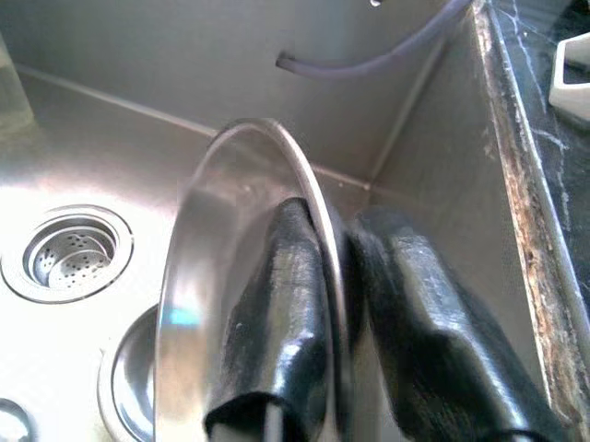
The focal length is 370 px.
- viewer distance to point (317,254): 7.2 cm
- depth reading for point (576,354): 9.1 cm
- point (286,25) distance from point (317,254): 33.3 cm
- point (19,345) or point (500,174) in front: point (500,174)
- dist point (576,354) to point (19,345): 35.9 cm
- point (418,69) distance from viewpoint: 33.4 cm
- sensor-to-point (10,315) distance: 30.5 cm
